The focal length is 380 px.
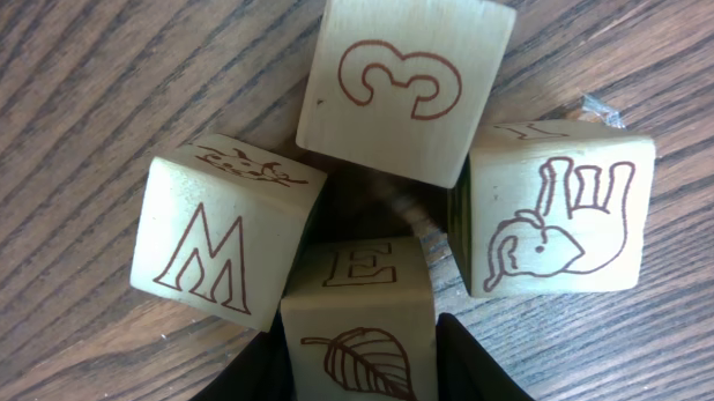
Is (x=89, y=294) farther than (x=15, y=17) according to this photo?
Yes

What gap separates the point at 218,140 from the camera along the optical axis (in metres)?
0.090

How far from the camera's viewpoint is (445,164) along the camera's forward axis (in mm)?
64

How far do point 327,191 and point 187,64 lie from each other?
4.6 centimetres

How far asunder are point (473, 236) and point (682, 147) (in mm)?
64

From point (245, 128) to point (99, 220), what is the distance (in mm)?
52

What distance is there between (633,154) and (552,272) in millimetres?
24

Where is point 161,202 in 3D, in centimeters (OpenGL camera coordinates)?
(-3.7, 0.0, -7.0)

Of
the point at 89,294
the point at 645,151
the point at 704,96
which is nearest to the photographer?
the point at 645,151

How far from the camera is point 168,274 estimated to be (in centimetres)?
7.5

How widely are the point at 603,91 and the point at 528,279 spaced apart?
5.1cm

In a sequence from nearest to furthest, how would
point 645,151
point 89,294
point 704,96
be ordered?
1. point 645,151
2. point 704,96
3. point 89,294

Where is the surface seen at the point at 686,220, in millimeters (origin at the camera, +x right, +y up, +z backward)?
(84, -5, -95)

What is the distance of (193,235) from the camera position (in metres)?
0.072

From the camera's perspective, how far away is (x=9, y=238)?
0.109 metres

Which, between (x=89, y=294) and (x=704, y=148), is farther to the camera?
(x=89, y=294)

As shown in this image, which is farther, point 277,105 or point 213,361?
point 213,361

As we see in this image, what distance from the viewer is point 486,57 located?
59mm

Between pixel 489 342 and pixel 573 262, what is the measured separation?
0.052 meters

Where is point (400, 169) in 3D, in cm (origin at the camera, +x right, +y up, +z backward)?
(0.8, 0.5, -6.5)

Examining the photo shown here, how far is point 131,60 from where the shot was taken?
9.1 cm

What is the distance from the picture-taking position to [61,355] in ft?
0.399

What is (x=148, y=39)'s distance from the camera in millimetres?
90
